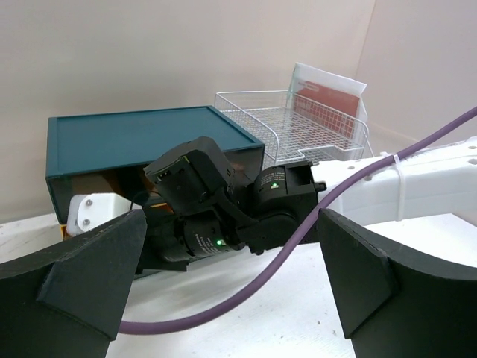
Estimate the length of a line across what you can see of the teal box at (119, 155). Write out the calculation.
Real size ~ 32.4 cm
Opposite edges: (46, 173), (240, 127)
Apparent size = sqrt((240 - 46)**2 + (173 - 127)**2) = 199 px
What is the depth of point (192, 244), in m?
0.30
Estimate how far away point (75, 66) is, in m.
0.57
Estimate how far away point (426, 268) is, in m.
0.07
